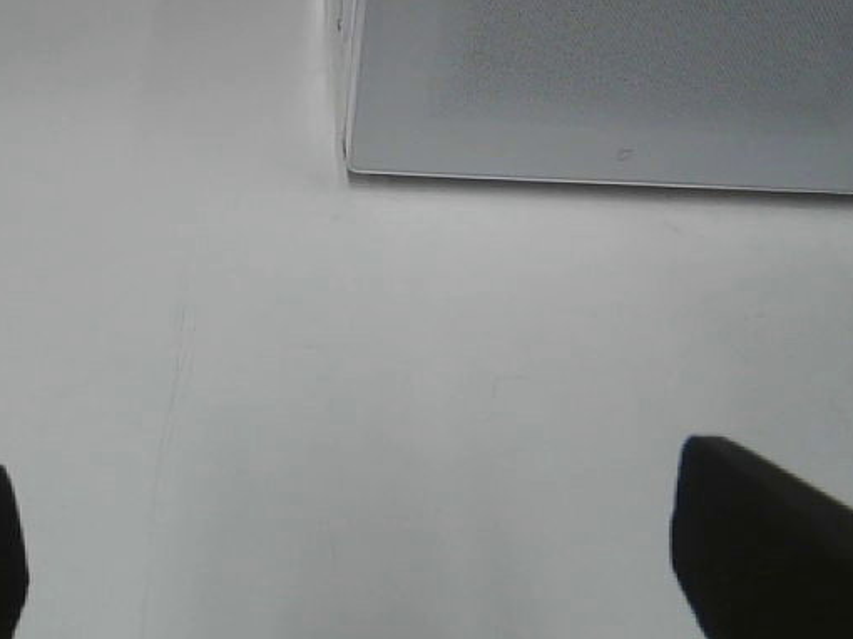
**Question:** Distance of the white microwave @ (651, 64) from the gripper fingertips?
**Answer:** 43.5 cm

